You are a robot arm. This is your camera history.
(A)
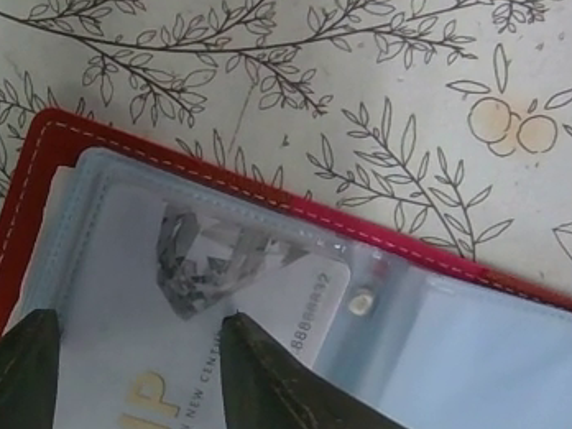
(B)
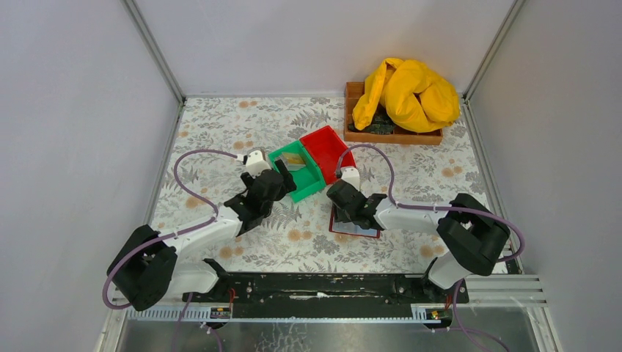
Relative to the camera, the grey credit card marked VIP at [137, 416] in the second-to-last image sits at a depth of 150 mm.
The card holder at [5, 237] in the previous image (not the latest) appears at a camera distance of 150 mm.
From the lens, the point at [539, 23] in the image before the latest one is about 160 mm away.
